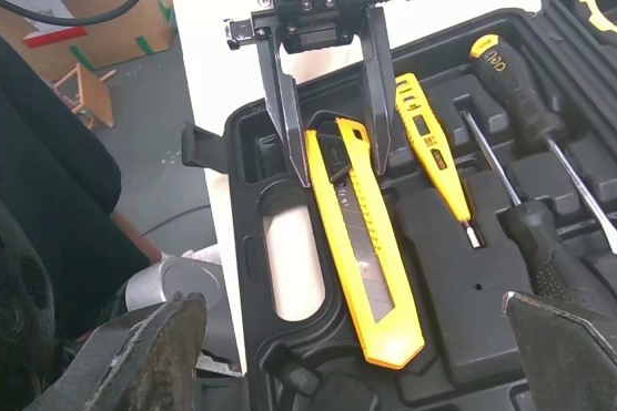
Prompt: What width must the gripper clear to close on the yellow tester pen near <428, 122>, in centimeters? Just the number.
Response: 1.6

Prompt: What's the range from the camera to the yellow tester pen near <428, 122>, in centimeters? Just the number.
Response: 23.4

